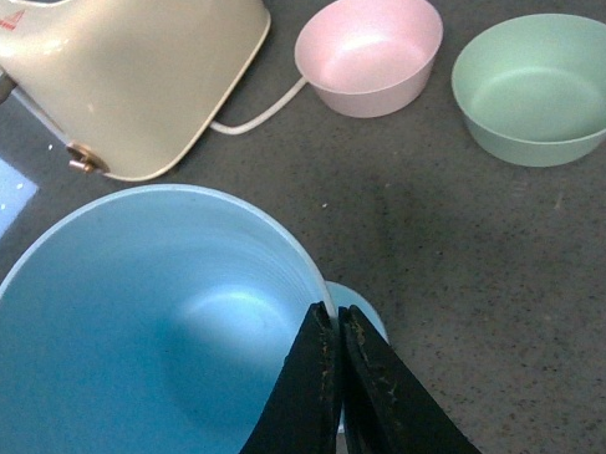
depth difference (pixel column 578, row 90 farther than pixel column 334, row 382): 29.3 cm.
the green bowl located at column 549, row 87 camera range: 37.8 cm.
z offset pixel column 492, row 74 from pixel column 26, row 407: 27.4 cm.
depth to pixel column 195, row 20: 37.4 cm.
more remote of pixel column 303, row 372 and pixel column 497, row 256: Pixel column 497, row 256.
dist pixel column 334, row 382 to the green bowl located at column 549, row 87: 37.5 cm.
